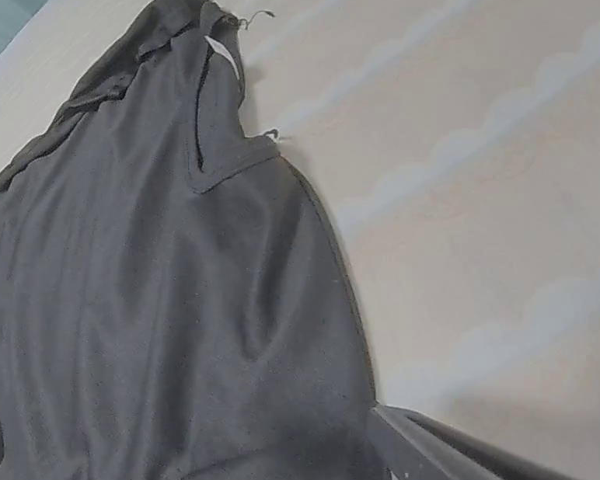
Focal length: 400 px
[request] In terms of depth, which comes first from the camera: pixel (x=338, y=328) or pixel (x=369, y=24)?
[reply] pixel (x=338, y=328)
[request] Camera distance of pixel (x=146, y=342), in cm? Number only.
[reply] 19.5
[request] Measure how much further back pixel (x=248, y=337) is relative to pixel (x=471, y=375). Measure in cm. Number only.
[reply] 3.6
[request] Pixel (x=85, y=347): more than 16 cm from the lens or not? (yes/no)
[reply] Yes.
[request] camera to pixel (x=194, y=300) distance pls
Measure in cm. Number only.
[reply] 19.6
